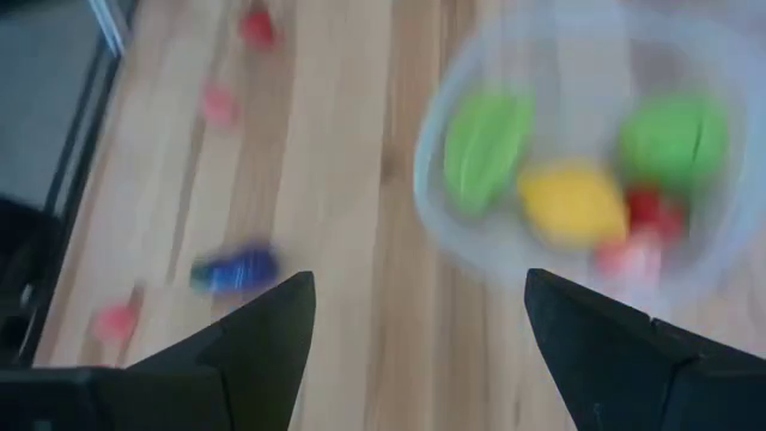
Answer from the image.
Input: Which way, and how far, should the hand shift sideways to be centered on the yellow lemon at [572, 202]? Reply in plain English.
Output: 88 mm right, approximately.
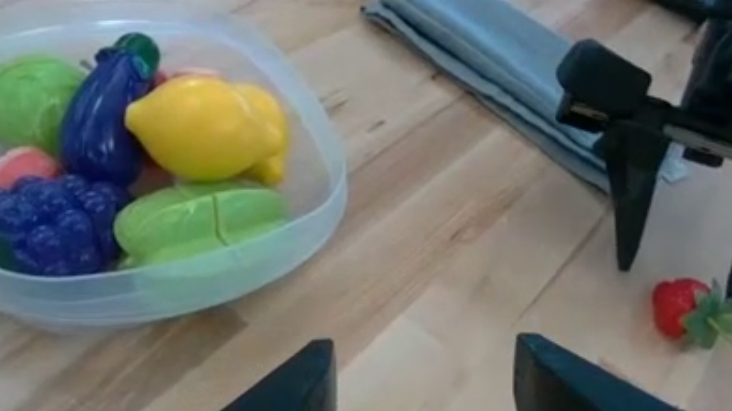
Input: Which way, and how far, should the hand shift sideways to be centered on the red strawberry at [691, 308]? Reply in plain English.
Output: 156 mm right, approximately.
